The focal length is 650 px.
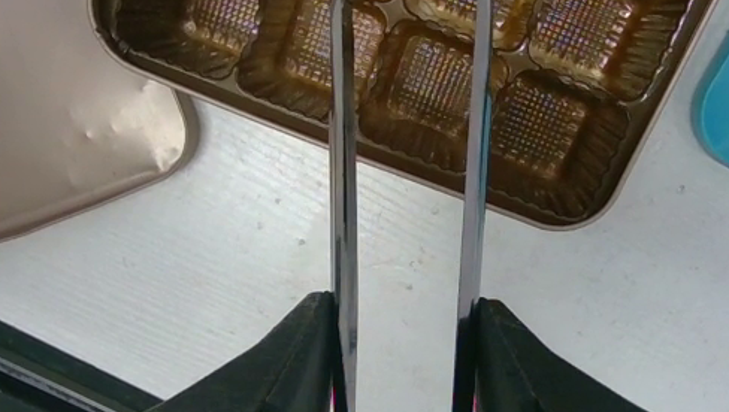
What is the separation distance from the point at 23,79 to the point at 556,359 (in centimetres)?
26.1

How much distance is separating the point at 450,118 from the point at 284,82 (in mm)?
66

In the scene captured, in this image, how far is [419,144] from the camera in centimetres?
23.4

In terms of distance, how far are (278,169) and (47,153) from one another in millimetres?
100

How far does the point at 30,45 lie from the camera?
275 millimetres

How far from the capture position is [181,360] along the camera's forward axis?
0.312m

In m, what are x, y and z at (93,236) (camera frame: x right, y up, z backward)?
(-0.121, -0.014, -0.299)

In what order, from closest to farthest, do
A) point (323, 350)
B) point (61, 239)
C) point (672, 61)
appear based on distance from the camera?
point (323, 350) < point (672, 61) < point (61, 239)

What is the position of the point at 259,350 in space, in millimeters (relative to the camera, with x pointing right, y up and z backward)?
(-17, -23, -106)

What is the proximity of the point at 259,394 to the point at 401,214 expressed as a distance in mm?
196

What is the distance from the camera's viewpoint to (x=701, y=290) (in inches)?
10.66

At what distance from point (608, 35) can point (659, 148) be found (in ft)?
0.171

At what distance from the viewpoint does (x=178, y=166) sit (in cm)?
27.9

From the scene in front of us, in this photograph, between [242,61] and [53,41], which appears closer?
[242,61]

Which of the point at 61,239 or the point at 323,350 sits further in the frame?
the point at 61,239

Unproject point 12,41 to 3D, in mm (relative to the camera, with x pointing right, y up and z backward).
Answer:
(-143, 67, -276)

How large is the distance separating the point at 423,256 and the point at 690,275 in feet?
0.382

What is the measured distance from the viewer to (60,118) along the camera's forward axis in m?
0.283

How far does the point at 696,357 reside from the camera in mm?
280

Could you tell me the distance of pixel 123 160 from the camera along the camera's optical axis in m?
0.285

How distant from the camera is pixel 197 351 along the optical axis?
31.0 cm

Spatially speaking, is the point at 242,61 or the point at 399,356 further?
the point at 399,356

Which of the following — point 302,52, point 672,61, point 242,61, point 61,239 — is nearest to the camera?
point 672,61
